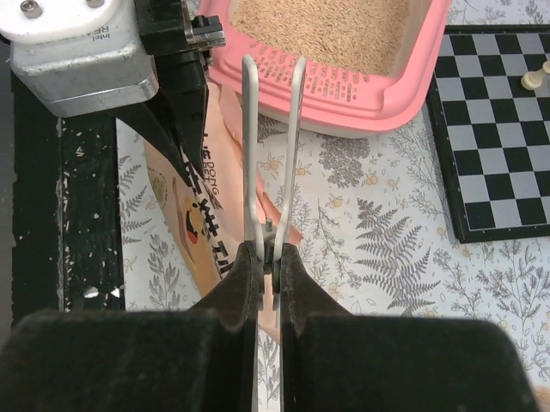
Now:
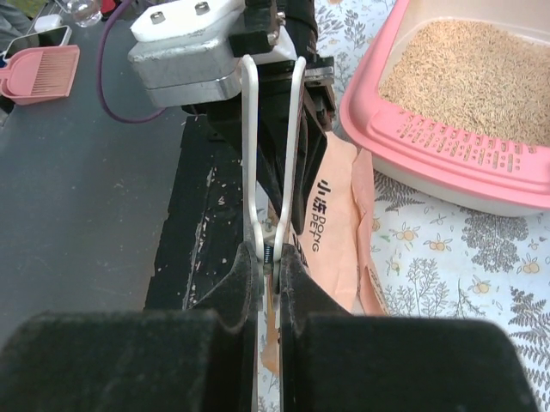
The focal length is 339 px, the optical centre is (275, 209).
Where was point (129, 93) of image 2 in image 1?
out of view
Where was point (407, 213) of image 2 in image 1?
[272, 143]
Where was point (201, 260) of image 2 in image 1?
[69, 219]
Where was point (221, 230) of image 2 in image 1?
[86, 184]
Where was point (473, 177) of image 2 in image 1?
[320, 108]
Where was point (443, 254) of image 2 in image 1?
[305, 178]
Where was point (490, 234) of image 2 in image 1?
[341, 155]
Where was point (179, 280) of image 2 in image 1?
[47, 245]
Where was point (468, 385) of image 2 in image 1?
on the gripper
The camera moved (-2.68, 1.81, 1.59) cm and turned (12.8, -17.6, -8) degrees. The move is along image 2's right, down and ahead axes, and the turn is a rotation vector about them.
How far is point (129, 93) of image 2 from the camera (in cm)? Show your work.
Match in image 1: out of view, so can't triangulate
Estimated depth ~ 60.7 cm
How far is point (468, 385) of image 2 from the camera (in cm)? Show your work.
Match in image 1: it moves with the camera, so can't triangulate
Estimated depth ~ 3.0 cm
